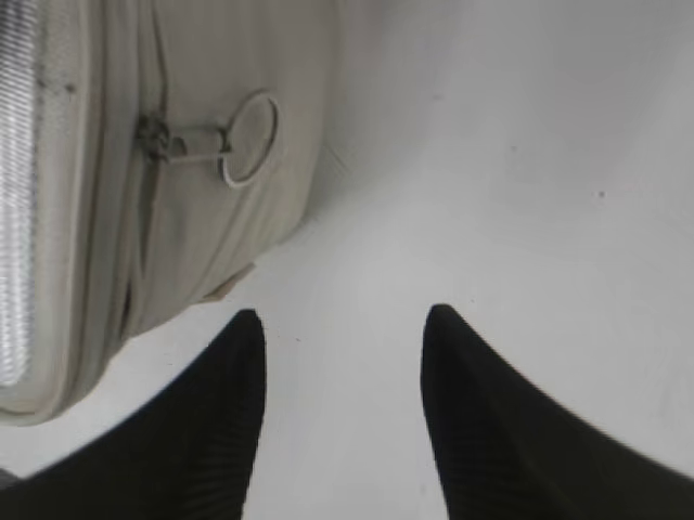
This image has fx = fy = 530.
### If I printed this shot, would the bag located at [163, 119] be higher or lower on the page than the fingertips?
higher

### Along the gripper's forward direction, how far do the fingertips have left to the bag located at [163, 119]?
about 1.6in

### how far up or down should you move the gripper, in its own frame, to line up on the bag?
1.7in up

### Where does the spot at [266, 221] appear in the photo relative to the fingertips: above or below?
above

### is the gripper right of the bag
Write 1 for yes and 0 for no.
1

